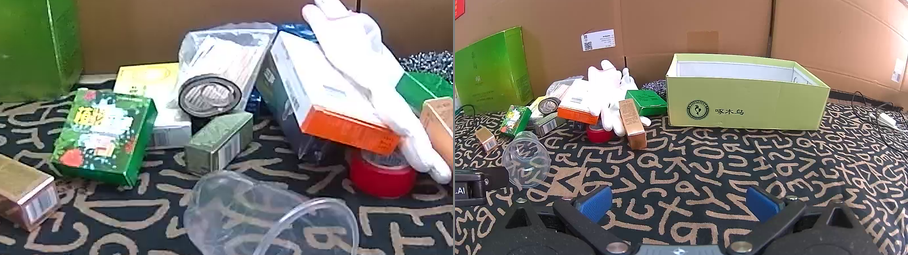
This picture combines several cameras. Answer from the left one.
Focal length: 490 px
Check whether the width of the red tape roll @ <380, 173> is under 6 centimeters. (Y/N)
Y
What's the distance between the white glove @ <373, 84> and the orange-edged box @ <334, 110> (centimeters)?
5.3 centimeters
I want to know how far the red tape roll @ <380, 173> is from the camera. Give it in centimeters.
31.5 centimeters
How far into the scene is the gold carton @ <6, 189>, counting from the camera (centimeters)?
28.5 centimeters
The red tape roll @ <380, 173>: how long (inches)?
1.9 inches
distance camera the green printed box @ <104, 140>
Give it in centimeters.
32.7 centimeters
